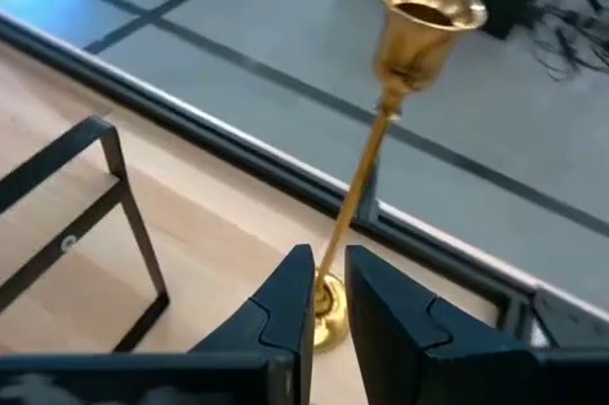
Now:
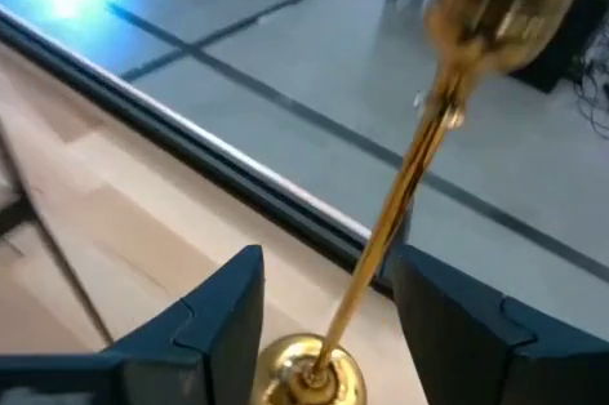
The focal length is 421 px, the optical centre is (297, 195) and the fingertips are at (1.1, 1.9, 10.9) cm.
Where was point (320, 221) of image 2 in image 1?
[305, 179]
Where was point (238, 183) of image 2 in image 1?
[236, 153]
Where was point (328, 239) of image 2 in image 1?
[314, 193]
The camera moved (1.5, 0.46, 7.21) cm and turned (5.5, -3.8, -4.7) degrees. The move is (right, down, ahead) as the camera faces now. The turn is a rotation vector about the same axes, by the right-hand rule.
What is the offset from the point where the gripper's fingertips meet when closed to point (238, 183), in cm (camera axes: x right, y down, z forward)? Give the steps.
In image 1: (236, 153)
Lens distortion: small
Without the rotation = (236, 153) rotated by (-5.5, 3.8, 4.7) degrees = (266, 190)
Disparity in x = 266 - 238 = 28 px
Pixels from centre = 266 - 297 = -31 px
Depth = (focal length * move right - pixels from centre * move ahead) / disparity = (421 * 1.5 - (-31) * 7.21) / 28 = (631.5 - (-223.51)) / 28 = 855.01 / 28 = 30.5 cm
Right of the camera = (x - centre x) * depth / focal length = (238 - 297) * 30.5 / 421 = -4.3 cm
Down from the camera = (y - centre y) * depth / focal length = (183 - 195) * 30.5 / 421 = -0.9 cm
From the fingertips = (right, down, depth) - fingertips = (-4.3, -0.9, 30.5) - (1.1, 1.9, 10.9) = (-5.4, -2.8, 19.6) cm
If I closed now, would that point be between the fingertips? no
